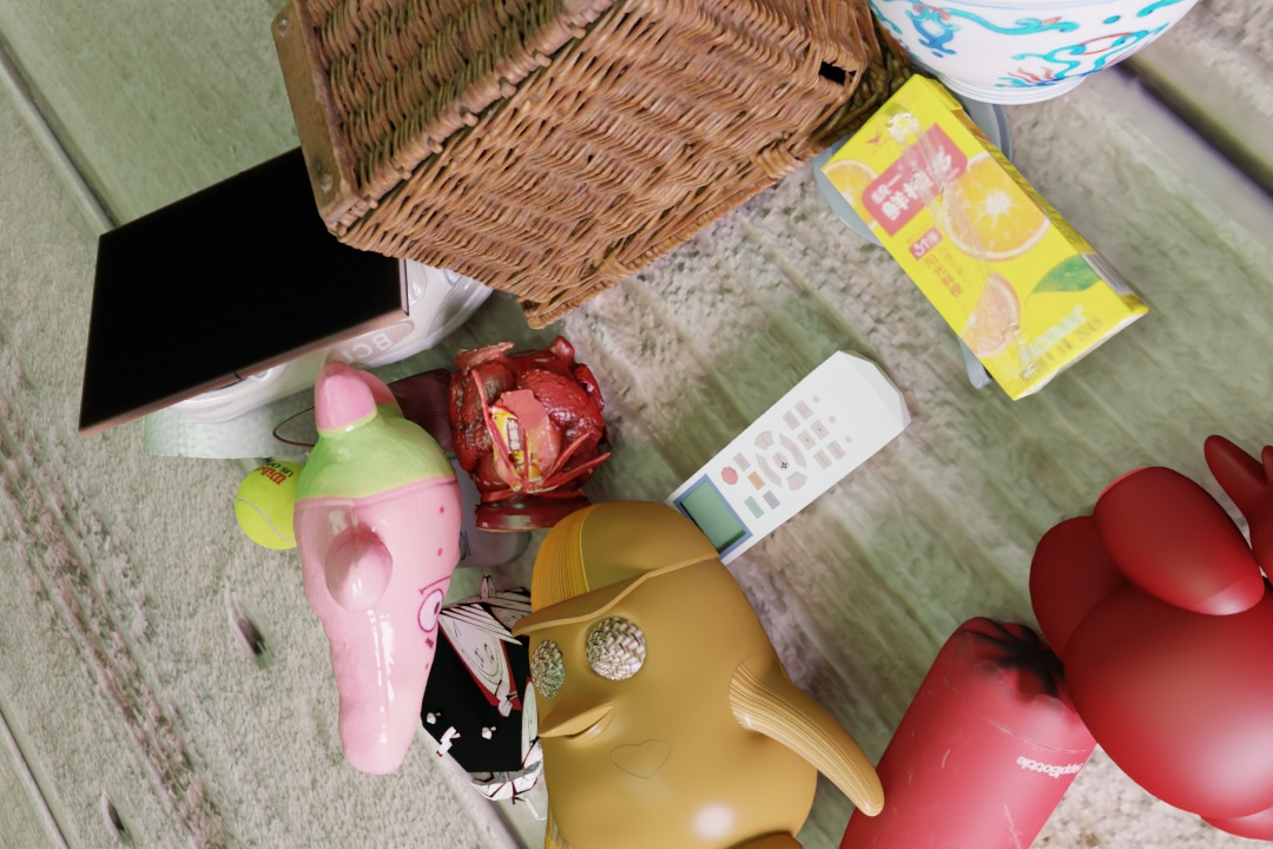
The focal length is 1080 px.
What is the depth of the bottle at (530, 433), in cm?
62.8
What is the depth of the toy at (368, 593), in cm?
62.2
